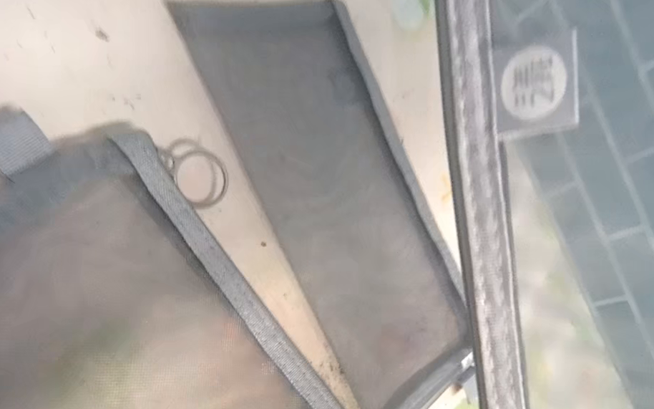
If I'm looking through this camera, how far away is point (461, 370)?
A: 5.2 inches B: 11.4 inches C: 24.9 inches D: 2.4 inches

B

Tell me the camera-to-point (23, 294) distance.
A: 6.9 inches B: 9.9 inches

A

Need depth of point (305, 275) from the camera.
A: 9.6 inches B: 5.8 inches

A

